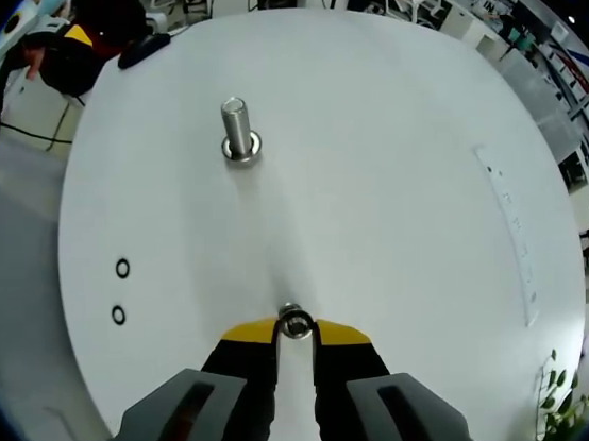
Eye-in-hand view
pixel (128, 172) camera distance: 0.188 m.
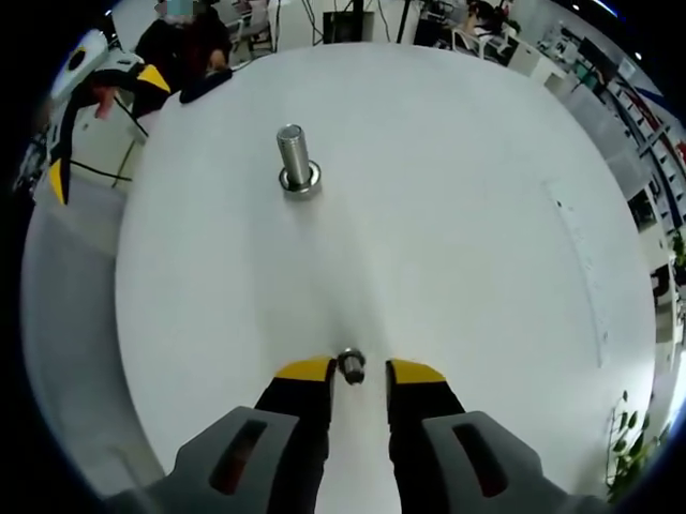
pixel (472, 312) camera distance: 0.166 m.
